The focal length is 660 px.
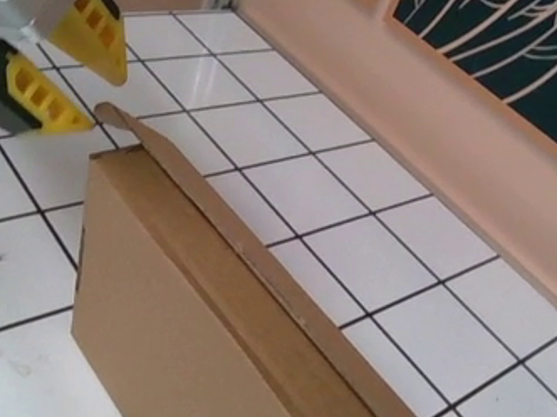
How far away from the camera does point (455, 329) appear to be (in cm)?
57.4

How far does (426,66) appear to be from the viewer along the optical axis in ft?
2.475

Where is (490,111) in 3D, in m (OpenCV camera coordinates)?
(0.223, -0.102, 0.703)

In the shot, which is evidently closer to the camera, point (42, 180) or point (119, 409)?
point (119, 409)

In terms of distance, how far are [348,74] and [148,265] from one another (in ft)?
1.886

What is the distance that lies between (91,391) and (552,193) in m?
0.483

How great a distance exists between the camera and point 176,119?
0.687 m

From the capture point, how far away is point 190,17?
2.865ft

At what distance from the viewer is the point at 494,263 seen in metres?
0.665

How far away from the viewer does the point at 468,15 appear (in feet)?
2.309

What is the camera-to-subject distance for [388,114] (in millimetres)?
807

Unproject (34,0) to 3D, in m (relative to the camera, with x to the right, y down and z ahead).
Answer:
(-0.096, -0.082, 0.263)

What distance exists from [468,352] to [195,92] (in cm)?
39.9

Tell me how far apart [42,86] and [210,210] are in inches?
4.16

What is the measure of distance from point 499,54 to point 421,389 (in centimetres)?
36.4

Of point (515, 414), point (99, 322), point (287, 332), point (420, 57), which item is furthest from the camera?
point (420, 57)

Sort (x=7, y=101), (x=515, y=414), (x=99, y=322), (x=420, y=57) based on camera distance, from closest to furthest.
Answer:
(x=7, y=101)
(x=99, y=322)
(x=515, y=414)
(x=420, y=57)

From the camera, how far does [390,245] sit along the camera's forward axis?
63.6 cm

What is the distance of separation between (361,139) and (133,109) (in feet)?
0.855

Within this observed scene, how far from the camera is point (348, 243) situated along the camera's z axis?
24.34 inches

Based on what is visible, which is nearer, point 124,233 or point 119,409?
point 124,233

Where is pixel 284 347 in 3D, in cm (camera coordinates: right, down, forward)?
(0.3, 6.1, 28.7)

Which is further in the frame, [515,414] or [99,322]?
[515,414]
